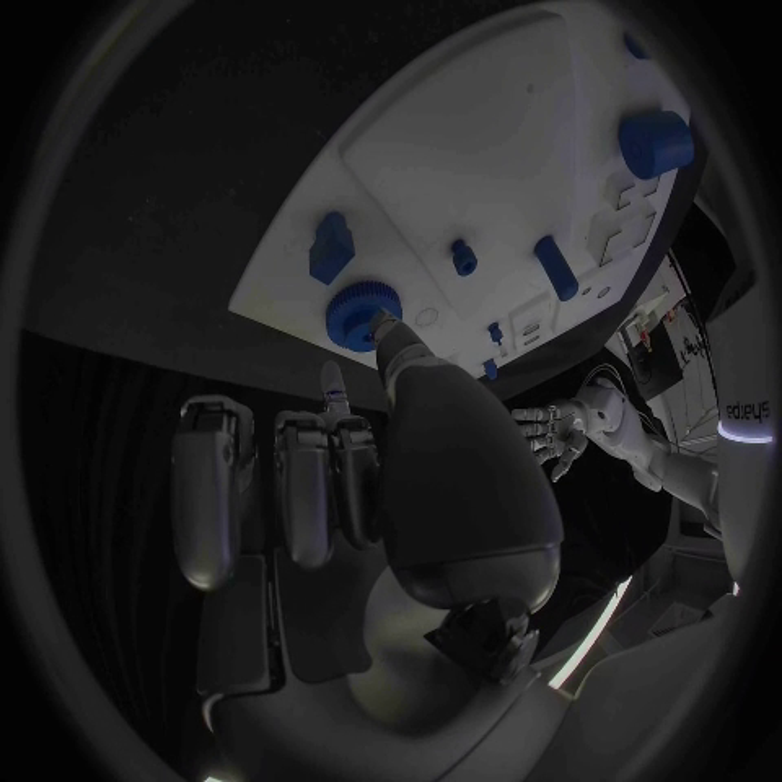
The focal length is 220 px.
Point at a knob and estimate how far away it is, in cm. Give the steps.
Location: (364, 311)
Opposite edges: (336, 342), (387, 285)
Size in pixels = sqrt((387 - 336)**2 + (342 - 285)**2) = 76 px
Actual size ~ 5.2 cm
Depth = focal length * actual size / size in pixels = 220 * 5.2 / 76 = 15.1 cm
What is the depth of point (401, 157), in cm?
7.1
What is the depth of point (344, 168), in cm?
8.1
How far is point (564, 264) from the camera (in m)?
0.11
